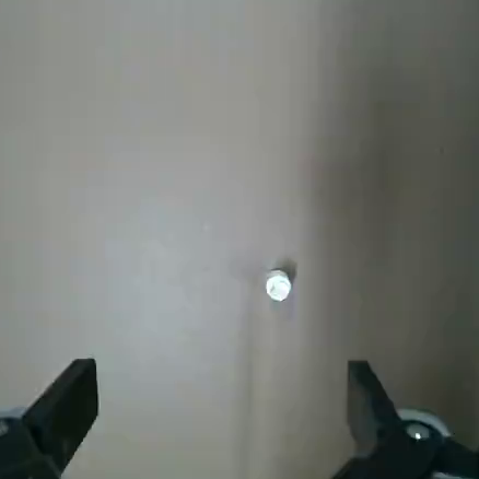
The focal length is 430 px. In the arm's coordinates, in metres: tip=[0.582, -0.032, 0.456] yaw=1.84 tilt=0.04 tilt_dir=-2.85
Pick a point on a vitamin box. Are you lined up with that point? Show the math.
Vitamin box: pixel (278, 284)
Spot straight below the gripper: (246, 237)
Offset right in the image ≈ 0.042 m
Offset up in the image ≈ -0.057 m
Image right, in the arm's axes = (cos(yaw), sin(yaw)) = (cos(1.84), sin(1.84)) = (-0.266, 0.964)
Image up, in the arm's axes = (-sin(yaw), cos(yaw)) = (-0.964, -0.266)
Move = offset right * image right + offset up * image up = 0.042 * (-0.266, 0.964) + (-0.057) * (-0.964, -0.266) = (0.044, 0.056) m
Goal = tip + move = (0.582, -0.032) + (0.044, 0.056) = (0.626, 0.024) m
Length of the move = sqrt(0.044^2 + 0.056^2) = 0.071 m
Lined up (within 0.02 m)? 0.071 >= 0.02, so no
